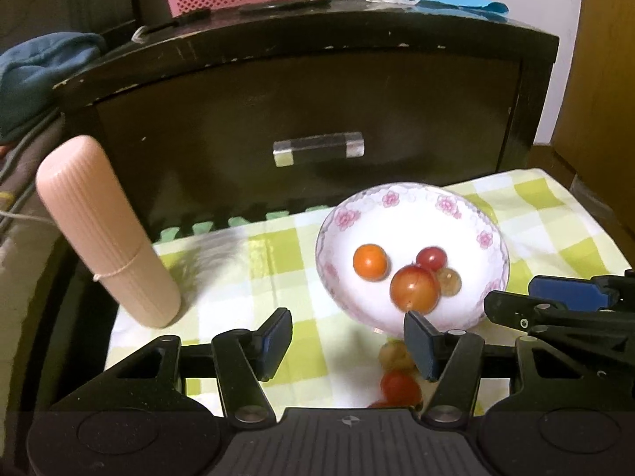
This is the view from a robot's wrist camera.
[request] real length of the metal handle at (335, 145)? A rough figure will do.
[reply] 9 cm.
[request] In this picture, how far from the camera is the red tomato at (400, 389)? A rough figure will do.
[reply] 23 cm.
